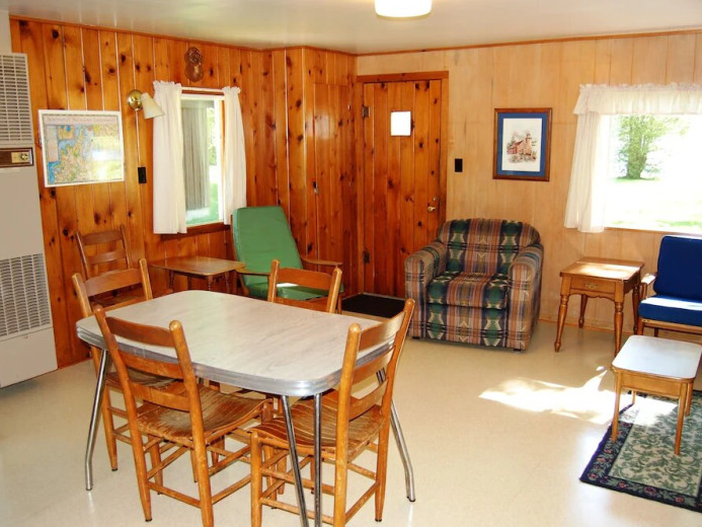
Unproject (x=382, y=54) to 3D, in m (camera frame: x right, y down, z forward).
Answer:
(0.28, -1.89, 6.23)

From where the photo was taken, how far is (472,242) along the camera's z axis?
5545 millimetres

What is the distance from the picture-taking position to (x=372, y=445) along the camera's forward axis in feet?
9.46

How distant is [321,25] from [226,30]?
690mm

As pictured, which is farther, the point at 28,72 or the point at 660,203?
the point at 660,203

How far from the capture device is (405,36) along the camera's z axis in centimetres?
517

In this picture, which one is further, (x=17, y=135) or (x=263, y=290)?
(x=263, y=290)

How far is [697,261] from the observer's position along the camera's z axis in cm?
477

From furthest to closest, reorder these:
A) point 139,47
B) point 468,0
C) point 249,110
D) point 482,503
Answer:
1. point 249,110
2. point 139,47
3. point 468,0
4. point 482,503

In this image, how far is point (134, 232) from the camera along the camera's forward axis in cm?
501

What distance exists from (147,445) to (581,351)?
3.31m

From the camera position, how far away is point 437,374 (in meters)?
4.59

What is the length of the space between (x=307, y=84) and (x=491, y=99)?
155cm

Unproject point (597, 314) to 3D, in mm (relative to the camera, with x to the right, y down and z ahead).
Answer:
(1976, 411, 5558)

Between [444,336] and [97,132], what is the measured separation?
286 cm

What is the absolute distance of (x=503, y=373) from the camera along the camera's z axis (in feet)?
15.1

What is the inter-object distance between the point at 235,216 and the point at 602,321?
305 cm

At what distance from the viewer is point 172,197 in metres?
5.07

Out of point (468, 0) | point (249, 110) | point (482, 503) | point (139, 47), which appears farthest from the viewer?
point (249, 110)

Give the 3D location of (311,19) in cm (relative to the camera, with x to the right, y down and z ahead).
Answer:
(-25, -153, 432)

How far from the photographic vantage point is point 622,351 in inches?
148

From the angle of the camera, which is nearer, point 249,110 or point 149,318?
point 149,318

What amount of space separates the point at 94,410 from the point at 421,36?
11.8 ft
